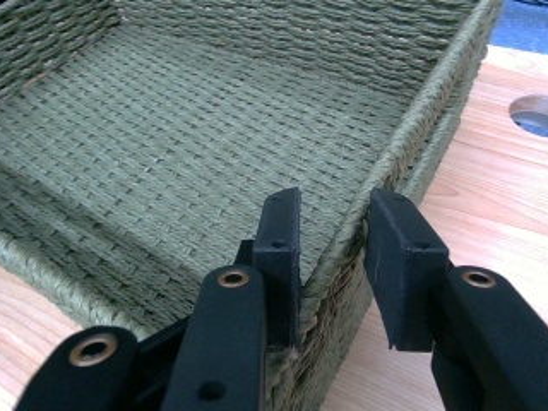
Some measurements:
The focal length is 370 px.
<question>does the camera sit more than 60 mm from the spot at pixel <256, 274></question>
<answer>yes</answer>
<question>Measure the straight-line distance from the spot at pixel <84, 132> to the spot at pixel <256, 274>.</question>
<answer>291 mm</answer>
<question>What depth does the camera see the spot at pixel <377, 189> at?</question>
<answer>105 mm</answer>
<question>Depth estimate for the spot at pixel <291, 110>, please.</question>
<answer>293 mm</answer>
<question>How distant is the spot at pixel <291, 110> from the spot at pixel <355, 350>?</question>
<answer>184 mm</answer>
